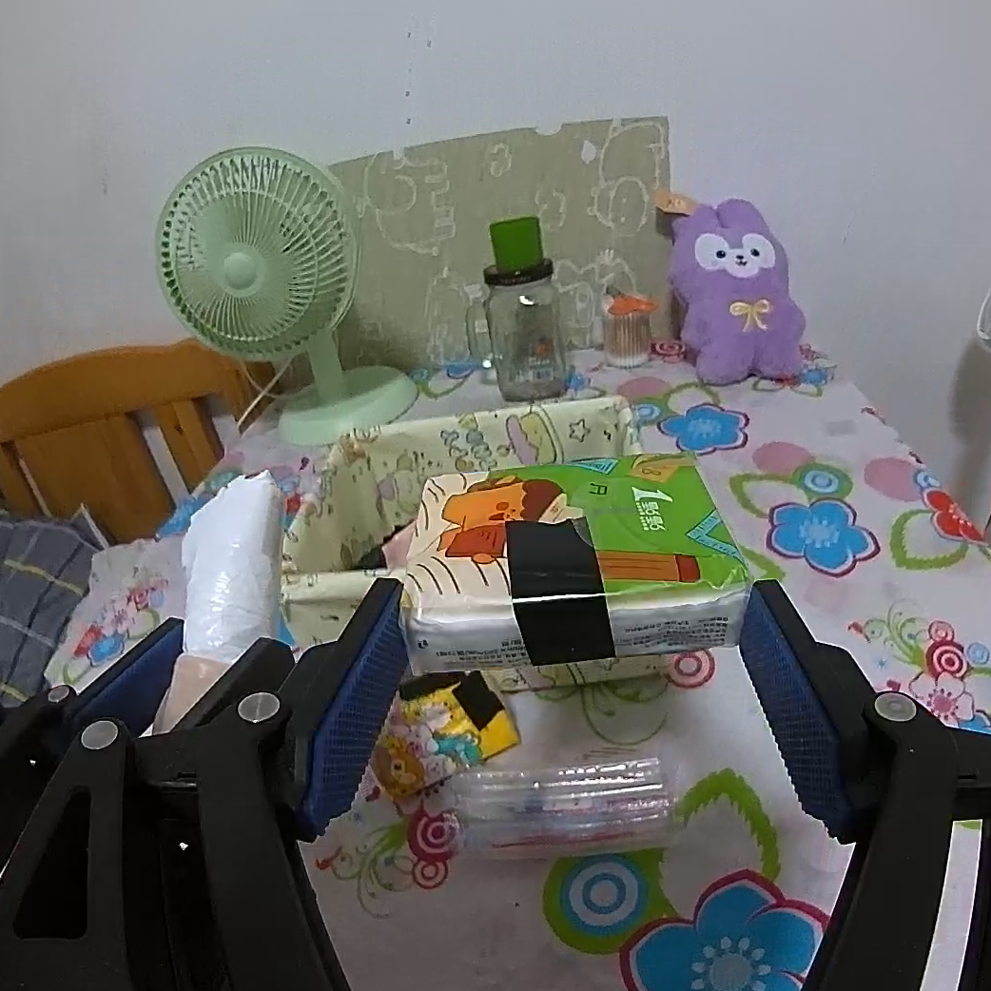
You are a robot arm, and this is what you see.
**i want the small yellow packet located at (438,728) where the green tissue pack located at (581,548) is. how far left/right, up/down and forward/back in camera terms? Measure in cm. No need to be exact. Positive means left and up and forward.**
(-7, 11, -13)

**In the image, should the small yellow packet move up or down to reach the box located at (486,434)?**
up

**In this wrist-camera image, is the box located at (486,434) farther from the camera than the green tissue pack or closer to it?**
farther

